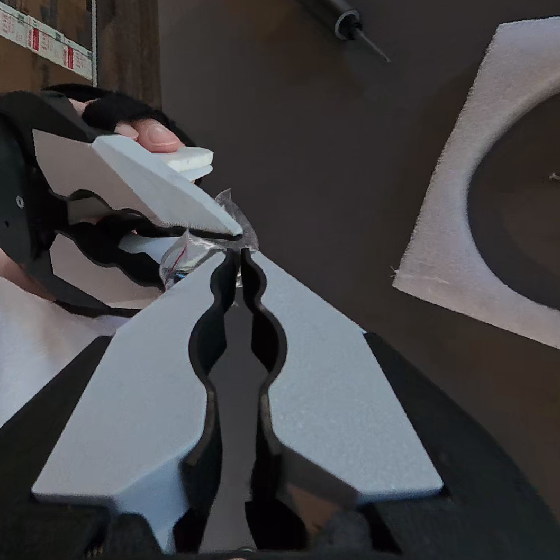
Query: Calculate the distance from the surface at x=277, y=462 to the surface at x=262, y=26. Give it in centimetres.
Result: 30.4
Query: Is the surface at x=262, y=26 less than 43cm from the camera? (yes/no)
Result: yes
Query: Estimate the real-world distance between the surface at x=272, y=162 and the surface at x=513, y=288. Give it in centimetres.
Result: 15.6
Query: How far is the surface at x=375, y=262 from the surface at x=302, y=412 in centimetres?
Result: 15.0
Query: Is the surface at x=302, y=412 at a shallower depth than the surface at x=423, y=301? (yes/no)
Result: yes
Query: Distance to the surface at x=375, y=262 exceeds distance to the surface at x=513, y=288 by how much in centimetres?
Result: 3.9
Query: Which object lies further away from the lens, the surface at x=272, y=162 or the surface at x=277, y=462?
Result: surface at x=272, y=162
